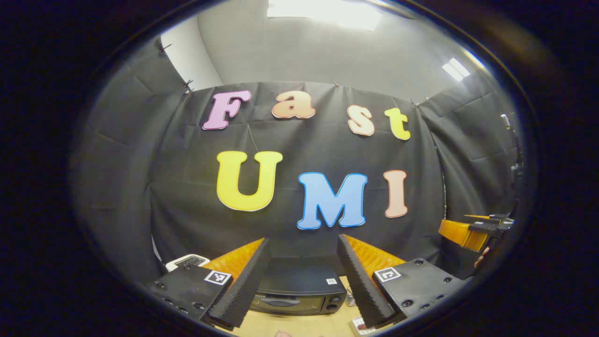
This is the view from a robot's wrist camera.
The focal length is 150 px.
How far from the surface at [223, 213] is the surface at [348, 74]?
Measured in 3D, the distance from the surface at [348, 74] to the surface at [223, 213] is 101.0 in.
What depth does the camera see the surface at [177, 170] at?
The depth at the surface at [177, 170] is 26.8 in.
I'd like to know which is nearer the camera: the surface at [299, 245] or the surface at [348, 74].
Looking at the surface at [299, 245] and the surface at [348, 74], the camera sits closer to the surface at [299, 245].
